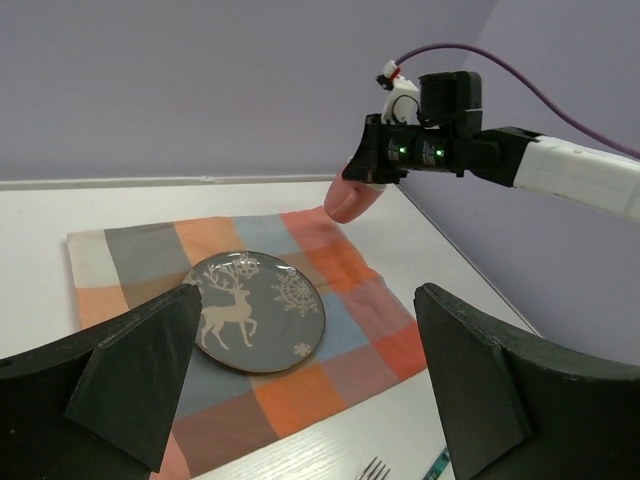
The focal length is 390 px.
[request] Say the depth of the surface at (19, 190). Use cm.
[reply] Around 58.3 cm.
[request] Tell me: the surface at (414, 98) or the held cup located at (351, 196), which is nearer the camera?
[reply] The surface at (414, 98).
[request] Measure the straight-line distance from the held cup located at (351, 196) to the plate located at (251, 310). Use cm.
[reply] Around 24.0 cm.
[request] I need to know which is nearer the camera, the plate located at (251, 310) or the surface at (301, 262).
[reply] The plate located at (251, 310).
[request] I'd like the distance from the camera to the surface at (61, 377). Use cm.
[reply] Around 7.2 cm.
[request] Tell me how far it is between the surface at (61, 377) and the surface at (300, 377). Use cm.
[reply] Around 47.5 cm.
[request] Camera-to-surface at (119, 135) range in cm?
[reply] Around 64.0 cm.
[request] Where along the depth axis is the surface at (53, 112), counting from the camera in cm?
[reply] Around 56.8 cm.
